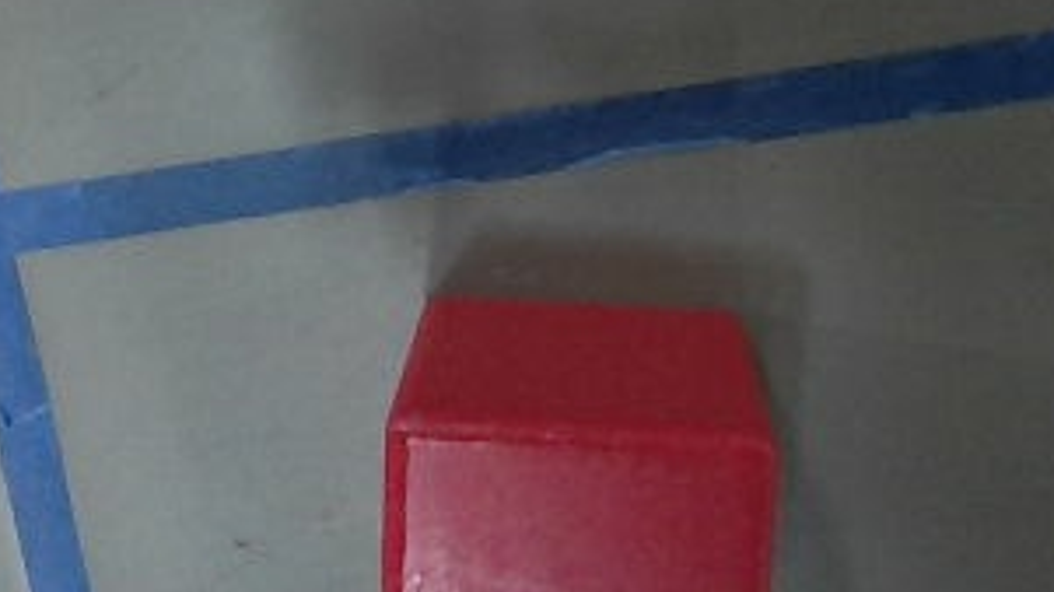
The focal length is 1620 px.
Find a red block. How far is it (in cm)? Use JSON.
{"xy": [579, 548], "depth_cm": 20.3}
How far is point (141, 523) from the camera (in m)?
0.260
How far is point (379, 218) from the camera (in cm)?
24.6
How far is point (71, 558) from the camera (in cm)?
26.2
